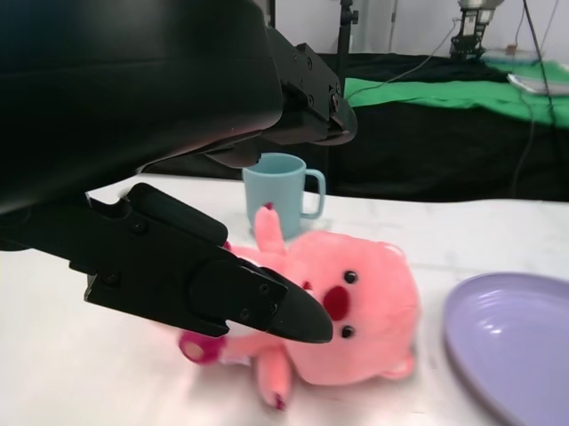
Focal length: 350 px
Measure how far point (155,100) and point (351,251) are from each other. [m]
0.208

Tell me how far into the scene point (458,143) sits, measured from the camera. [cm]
79.4

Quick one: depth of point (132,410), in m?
0.244

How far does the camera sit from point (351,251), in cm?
25.4

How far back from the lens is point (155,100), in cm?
6.3

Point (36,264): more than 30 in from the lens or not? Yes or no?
No

